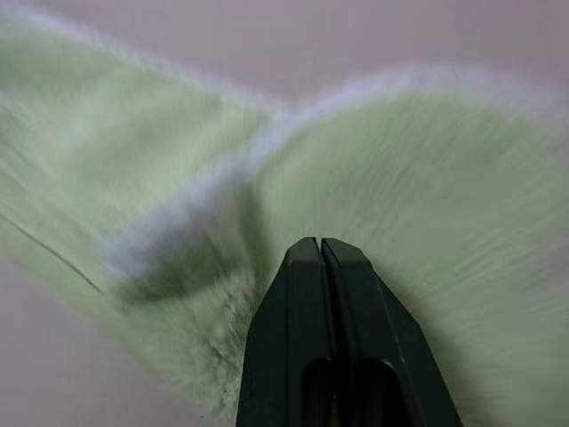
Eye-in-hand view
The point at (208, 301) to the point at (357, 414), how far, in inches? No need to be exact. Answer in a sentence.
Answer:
Measured point to point, the point at (208, 301) and the point at (357, 414) are 2 in apart.
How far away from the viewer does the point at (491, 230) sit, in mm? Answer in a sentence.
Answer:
The distance between the lens and the point at (491, 230) is 89 mm.
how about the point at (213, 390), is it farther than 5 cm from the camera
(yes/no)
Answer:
Yes.
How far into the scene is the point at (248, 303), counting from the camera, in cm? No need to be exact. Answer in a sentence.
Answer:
The point at (248, 303) appears at a camera distance of 9 cm.
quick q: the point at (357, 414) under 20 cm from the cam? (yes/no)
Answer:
Yes.
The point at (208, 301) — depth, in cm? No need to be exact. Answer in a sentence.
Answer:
The distance from the camera to the point at (208, 301) is 9 cm.
